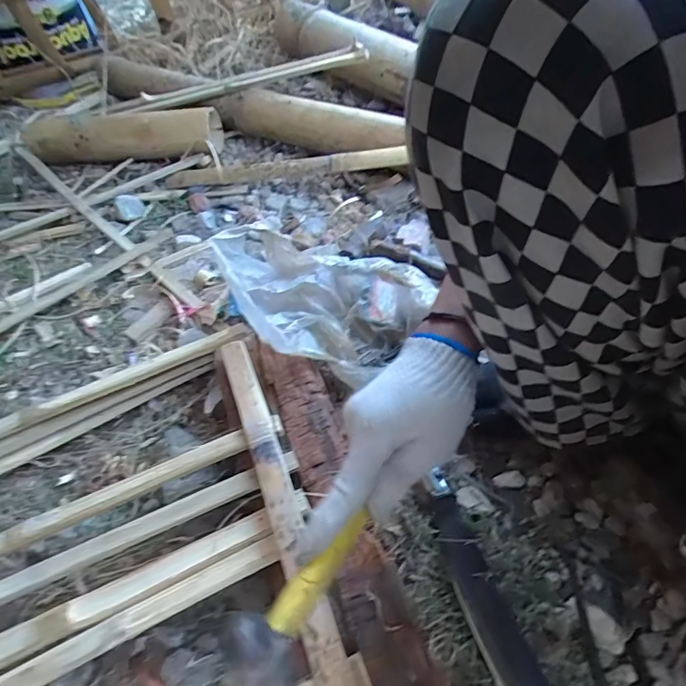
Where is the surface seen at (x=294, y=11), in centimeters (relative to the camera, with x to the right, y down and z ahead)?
(-10.8, -74.4, 103.8)

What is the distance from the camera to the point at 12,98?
980mm

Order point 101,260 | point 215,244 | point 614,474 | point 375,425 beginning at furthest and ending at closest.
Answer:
point 101,260 → point 215,244 → point 614,474 → point 375,425

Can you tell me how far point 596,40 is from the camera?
15.7 centimetres

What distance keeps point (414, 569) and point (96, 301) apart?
577mm

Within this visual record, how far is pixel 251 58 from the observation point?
3.433 ft

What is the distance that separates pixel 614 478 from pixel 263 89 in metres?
0.850

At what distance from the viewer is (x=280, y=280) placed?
61.1cm

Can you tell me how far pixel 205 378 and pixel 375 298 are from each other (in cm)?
25.1

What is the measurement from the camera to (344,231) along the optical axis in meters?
0.731

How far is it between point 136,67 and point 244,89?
0.283 m

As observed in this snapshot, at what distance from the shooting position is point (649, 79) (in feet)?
0.535

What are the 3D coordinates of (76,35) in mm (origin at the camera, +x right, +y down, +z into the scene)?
(-563, -650, 978)

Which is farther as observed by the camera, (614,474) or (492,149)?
(614,474)

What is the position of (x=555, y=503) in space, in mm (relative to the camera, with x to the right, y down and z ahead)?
(218, 164, 474)

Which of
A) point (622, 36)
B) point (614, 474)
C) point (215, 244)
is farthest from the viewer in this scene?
point (215, 244)

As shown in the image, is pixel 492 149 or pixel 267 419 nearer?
pixel 492 149

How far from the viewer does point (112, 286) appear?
711 mm

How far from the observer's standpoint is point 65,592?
17.68 inches

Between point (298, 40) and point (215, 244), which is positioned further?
point (298, 40)

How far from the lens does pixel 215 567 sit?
425mm

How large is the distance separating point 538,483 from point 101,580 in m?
0.456

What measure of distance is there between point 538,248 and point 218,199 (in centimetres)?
71.6
